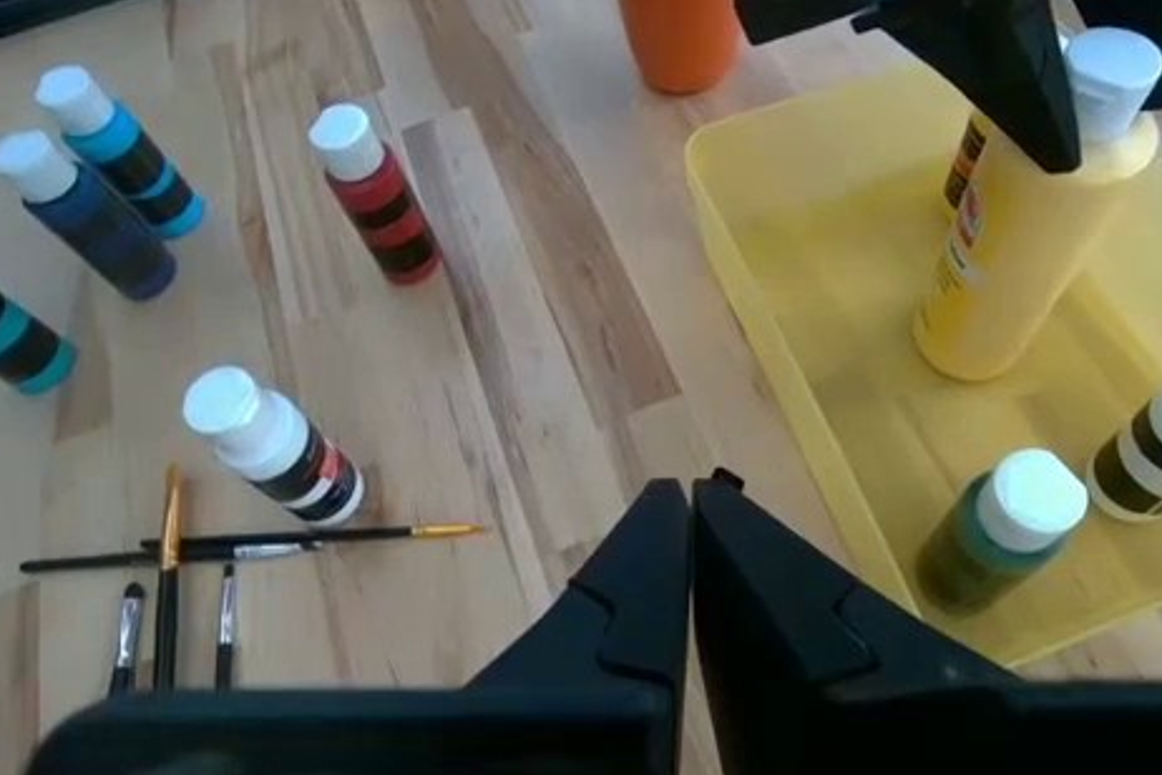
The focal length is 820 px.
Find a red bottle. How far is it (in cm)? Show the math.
Pixel: (365, 177)
Opposite edges: (348, 211), (403, 176)
Apparent size = √((403 - 348)² + (211 - 176)²) = 65 px
True size ≈ 3.1 cm
Depth = focal length × true size / apparent size = 820 × 3.1 / 65 = 39.1 cm
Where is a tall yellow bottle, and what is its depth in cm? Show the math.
Pixel: (1037, 215)
Opposite edges: (979, 159), (1094, 240)
Apparent size = √((1094 - 979)² + (240 - 159)²) = 141 px
True size ≈ 4.8 cm
Depth = focal length × true size / apparent size = 820 × 4.8 / 141 = 27.9 cm
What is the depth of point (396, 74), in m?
0.516
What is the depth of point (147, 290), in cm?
44.1
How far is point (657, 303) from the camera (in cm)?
41.1
